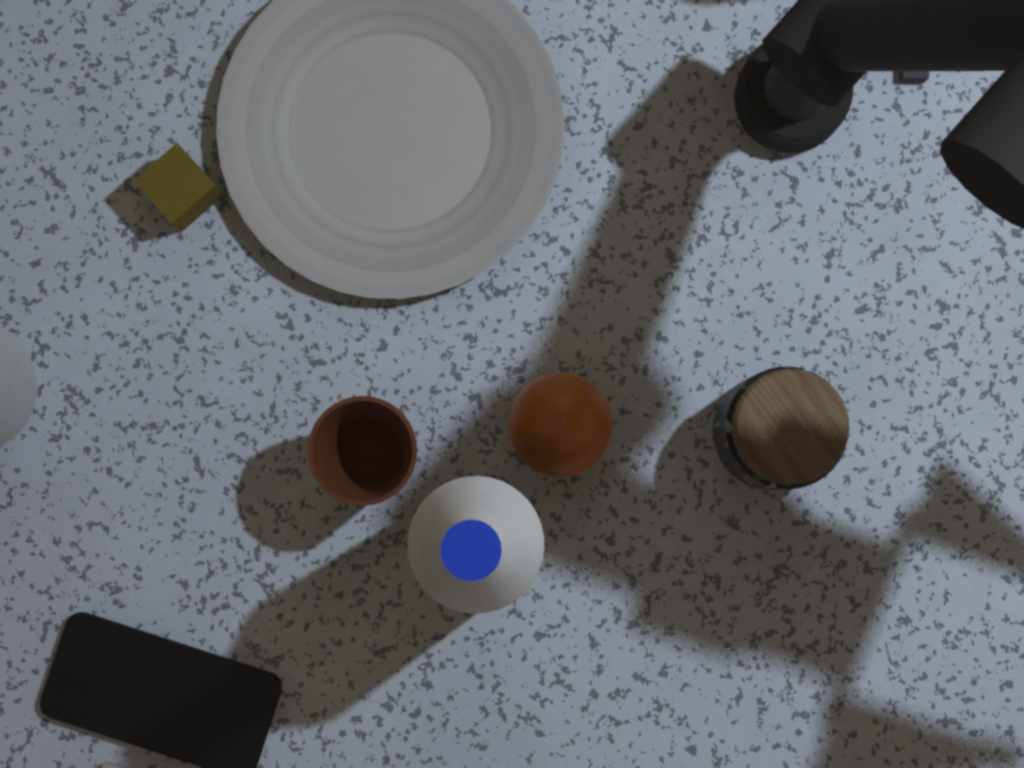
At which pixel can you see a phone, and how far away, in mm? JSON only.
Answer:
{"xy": [160, 694], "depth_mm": 1157}

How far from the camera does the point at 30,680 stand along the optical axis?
116.6cm

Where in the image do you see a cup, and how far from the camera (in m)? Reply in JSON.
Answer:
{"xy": [362, 450], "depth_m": 1.172}

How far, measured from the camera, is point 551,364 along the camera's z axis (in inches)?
46.44

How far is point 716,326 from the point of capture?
1181 millimetres

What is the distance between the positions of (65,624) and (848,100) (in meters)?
0.614

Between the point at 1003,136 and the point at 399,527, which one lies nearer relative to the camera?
the point at 1003,136

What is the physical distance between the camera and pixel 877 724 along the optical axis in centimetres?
116.4

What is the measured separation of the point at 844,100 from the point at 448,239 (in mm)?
273

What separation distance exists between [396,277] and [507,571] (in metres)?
0.286

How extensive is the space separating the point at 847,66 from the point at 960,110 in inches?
9.25

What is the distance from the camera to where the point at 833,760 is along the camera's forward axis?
3.814ft

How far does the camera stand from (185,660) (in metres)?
1.159

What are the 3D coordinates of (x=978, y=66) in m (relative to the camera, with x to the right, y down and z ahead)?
(0.223, -0.152, 0.850)

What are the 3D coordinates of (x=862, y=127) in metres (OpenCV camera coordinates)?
(0.234, -0.172, 1.190)

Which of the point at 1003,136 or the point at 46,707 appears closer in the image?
the point at 1003,136

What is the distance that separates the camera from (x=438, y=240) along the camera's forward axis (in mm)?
1176

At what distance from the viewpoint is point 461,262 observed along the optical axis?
1167 mm
